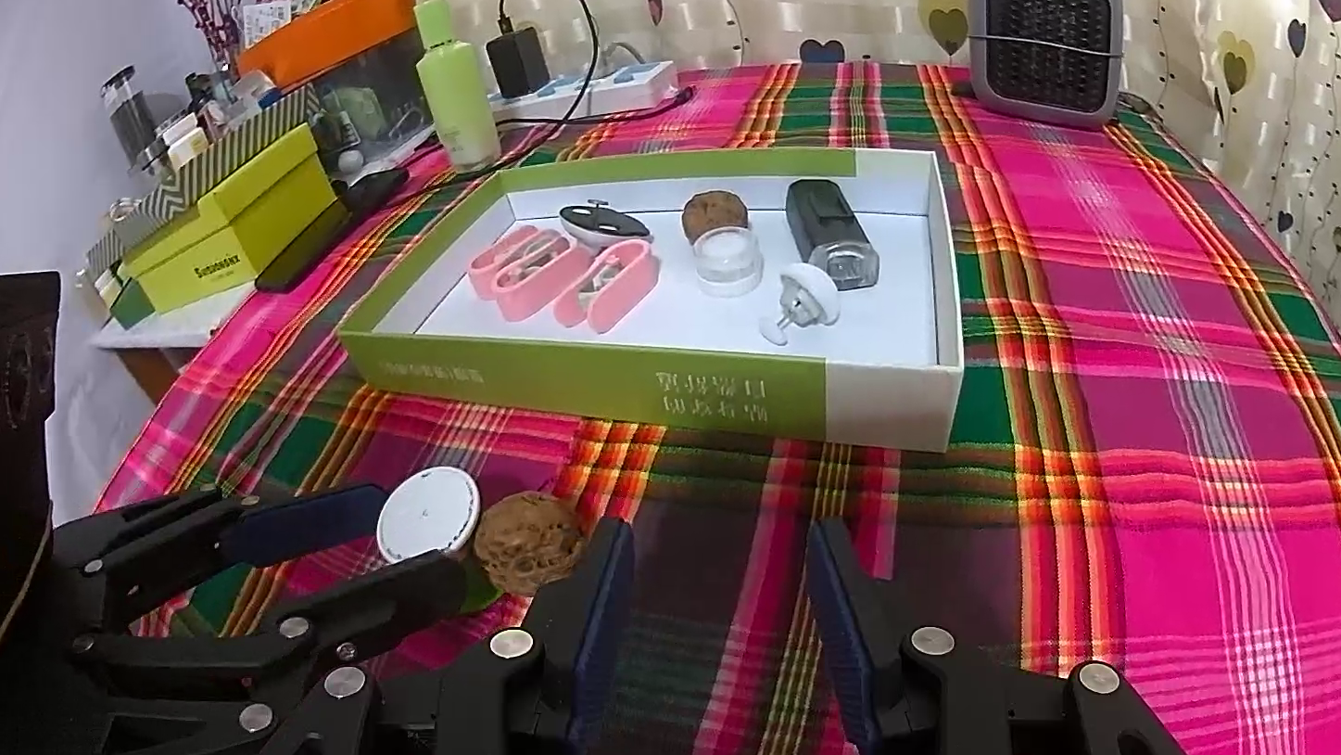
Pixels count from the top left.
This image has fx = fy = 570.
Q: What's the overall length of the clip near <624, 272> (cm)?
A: Estimated 4.6 centimeters.
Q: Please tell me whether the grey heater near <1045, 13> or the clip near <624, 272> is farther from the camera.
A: The grey heater.
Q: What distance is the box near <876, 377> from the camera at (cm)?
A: I'd say 14.7 centimeters.
